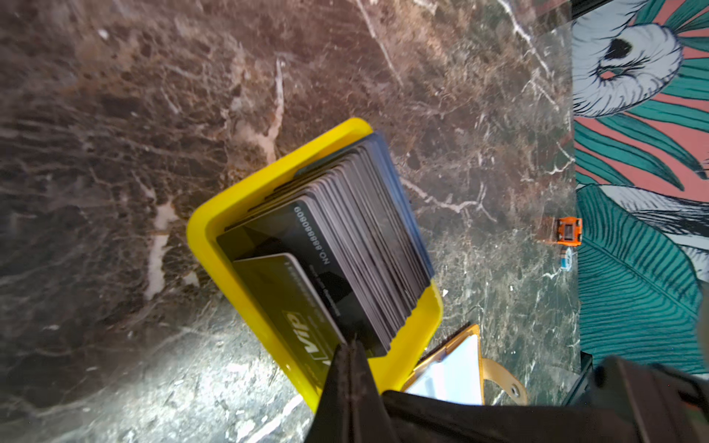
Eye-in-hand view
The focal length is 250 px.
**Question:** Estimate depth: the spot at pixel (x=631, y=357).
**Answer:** That's 51.0 cm.

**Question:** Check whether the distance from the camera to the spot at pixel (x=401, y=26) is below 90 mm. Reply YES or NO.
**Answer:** NO

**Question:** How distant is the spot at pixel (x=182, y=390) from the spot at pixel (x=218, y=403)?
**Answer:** ~1.9 cm

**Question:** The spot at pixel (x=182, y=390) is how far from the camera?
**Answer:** About 11.4 cm.

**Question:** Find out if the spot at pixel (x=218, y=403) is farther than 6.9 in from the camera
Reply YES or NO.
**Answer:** NO

